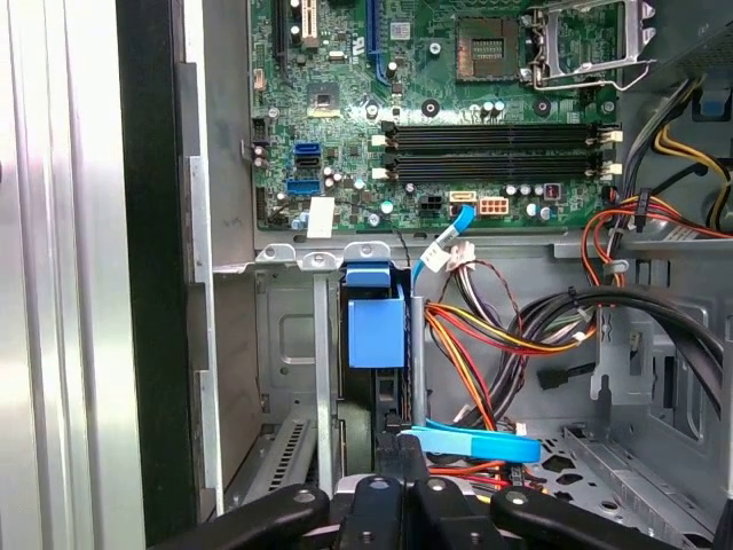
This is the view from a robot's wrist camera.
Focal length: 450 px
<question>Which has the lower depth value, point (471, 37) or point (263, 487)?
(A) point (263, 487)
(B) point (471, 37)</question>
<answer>(A) point (263, 487)</answer>
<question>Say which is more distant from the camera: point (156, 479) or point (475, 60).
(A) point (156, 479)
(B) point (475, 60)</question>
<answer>(B) point (475, 60)</answer>
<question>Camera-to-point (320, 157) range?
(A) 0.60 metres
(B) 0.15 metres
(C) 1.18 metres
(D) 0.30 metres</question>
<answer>(D) 0.30 metres</answer>
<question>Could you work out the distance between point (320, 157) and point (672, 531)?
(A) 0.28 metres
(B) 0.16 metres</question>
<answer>(A) 0.28 metres</answer>
